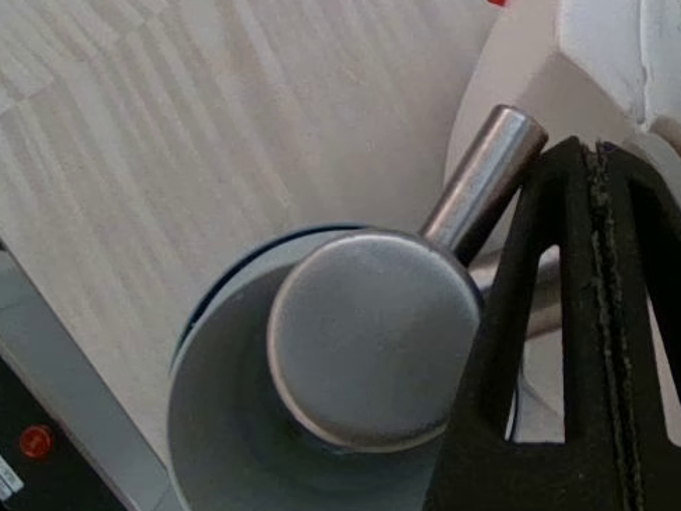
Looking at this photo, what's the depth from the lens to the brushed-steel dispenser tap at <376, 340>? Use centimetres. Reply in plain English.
The distance from the camera to the brushed-steel dispenser tap at <376, 340> is 9.4 cm.
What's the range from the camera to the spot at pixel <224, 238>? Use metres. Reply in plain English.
From the viewpoint of this photo, the spot at pixel <224, 238> is 0.352 m away.
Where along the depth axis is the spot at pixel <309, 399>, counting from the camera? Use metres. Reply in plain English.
Relative to the camera, the spot at pixel <309, 399> sits at a depth of 0.095 m.
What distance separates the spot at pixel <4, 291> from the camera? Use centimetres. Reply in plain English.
Measured from the camera, the spot at pixel <4, 291> is 90.3 cm away.
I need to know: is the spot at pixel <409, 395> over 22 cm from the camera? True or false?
False.
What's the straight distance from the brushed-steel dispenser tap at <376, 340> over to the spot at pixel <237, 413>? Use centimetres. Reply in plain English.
The Euclidean distance from the brushed-steel dispenser tap at <376, 340> to the spot at pixel <237, 413> measures 13.8 cm.
